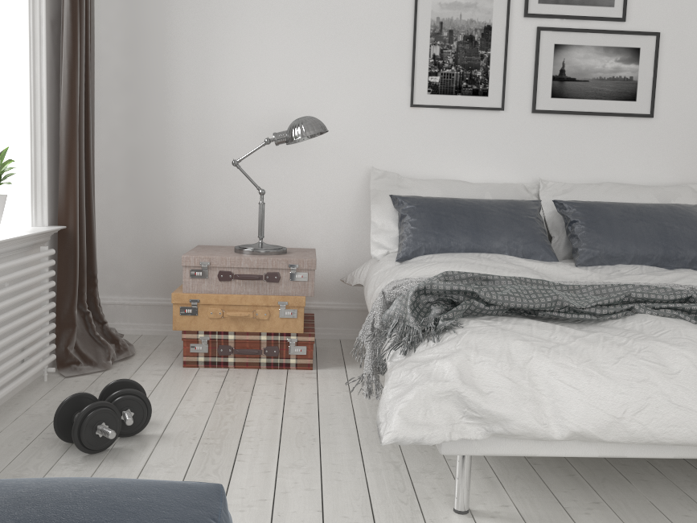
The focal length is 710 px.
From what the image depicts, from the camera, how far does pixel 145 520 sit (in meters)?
1.14

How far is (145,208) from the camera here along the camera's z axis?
4.08 metres

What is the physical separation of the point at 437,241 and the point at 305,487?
1621 mm

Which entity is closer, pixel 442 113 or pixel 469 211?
pixel 469 211

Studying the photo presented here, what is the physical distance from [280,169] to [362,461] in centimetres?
201

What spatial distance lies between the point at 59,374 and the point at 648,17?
12.2 ft

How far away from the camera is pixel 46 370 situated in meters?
3.18

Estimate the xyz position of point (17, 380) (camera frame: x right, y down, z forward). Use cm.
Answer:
(-131, 47, 281)

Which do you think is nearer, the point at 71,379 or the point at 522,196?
the point at 71,379

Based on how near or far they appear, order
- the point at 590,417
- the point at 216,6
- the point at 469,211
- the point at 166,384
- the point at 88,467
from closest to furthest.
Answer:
1. the point at 590,417
2. the point at 88,467
3. the point at 166,384
4. the point at 469,211
5. the point at 216,6

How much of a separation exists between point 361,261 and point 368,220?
0.80 ft

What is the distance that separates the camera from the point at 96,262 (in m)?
3.62

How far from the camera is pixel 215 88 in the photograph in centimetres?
402

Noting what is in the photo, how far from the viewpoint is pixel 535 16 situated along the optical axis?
160 inches

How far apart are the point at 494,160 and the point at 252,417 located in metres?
2.19

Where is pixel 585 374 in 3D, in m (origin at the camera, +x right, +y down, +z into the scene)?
(0.64, 0.30, 1.93)

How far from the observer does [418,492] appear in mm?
2211

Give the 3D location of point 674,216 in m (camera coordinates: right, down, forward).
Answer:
(1.68, -0.23, 3.70)

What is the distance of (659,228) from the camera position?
3.62 m

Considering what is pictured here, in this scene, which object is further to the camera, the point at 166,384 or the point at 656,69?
the point at 656,69

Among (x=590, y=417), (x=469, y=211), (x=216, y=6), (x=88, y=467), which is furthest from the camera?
(x=216, y=6)

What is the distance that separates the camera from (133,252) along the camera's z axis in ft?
13.5

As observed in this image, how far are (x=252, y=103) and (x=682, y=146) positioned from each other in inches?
99.6
